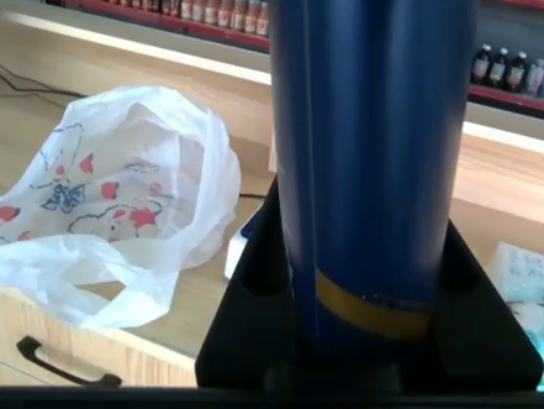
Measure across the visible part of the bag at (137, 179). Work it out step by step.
True size ~ 29.1 cm
Edge pixels: (37, 301), (198, 106)
Size in the image = sqrt((198 - 37)**2 + (301 - 106)**2) = 253 px
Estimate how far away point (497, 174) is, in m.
0.695
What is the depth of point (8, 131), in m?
0.675
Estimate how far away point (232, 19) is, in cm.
230.0
